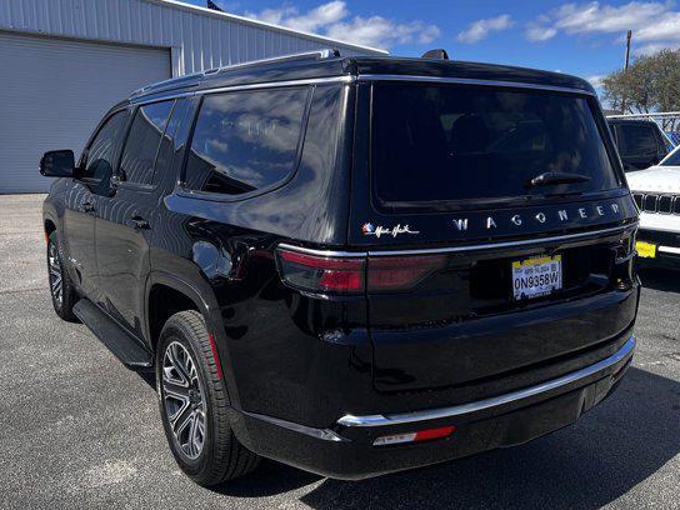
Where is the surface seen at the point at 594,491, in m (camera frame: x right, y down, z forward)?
(1.21, 1.12, 2.94)

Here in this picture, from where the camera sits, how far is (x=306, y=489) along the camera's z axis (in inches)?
116

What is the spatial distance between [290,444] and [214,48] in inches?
818

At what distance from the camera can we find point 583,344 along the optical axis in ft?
8.81

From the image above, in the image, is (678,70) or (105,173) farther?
(678,70)

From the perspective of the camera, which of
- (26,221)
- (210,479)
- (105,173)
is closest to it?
(210,479)

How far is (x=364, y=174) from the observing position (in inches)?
86.6

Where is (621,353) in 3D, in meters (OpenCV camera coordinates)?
(1.32, 0.46, 2.92)

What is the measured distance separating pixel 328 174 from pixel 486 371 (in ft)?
3.10

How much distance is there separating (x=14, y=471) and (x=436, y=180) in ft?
8.24

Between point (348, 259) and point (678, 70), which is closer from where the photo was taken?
point (348, 259)

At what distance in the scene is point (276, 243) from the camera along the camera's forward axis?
7.49 feet

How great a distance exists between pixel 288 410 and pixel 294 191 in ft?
2.64

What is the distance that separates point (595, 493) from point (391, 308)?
63.1 inches

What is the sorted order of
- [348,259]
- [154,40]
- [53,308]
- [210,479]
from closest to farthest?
[348,259], [210,479], [53,308], [154,40]

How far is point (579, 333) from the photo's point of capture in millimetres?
2652

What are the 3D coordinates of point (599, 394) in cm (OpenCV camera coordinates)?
(119, 64, 284)

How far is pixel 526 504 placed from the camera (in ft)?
9.30

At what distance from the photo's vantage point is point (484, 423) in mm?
2340

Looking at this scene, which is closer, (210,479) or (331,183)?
(331,183)

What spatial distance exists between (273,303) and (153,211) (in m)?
1.27

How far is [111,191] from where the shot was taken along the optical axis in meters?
3.93

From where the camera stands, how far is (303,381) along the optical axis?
2191 mm
